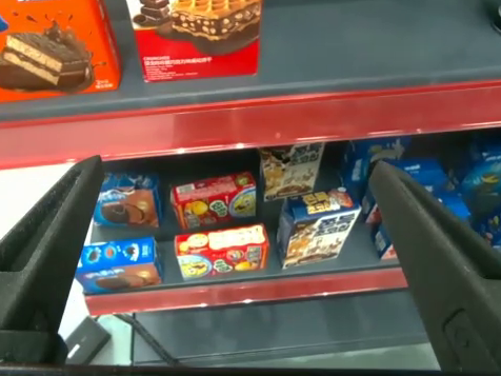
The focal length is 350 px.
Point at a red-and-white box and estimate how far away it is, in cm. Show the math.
Position in the image: (196, 32)
Endpoints: (136, 38), (258, 38)
Size in the image = 258 − 136 = 122 px
Actual size ≈ 9.2 cm
Depth = focal length × actual size / size in the image = 350 × 9.2 / 122 = 26.4 cm
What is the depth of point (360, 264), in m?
0.606
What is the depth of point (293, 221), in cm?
50.0
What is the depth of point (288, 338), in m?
0.922
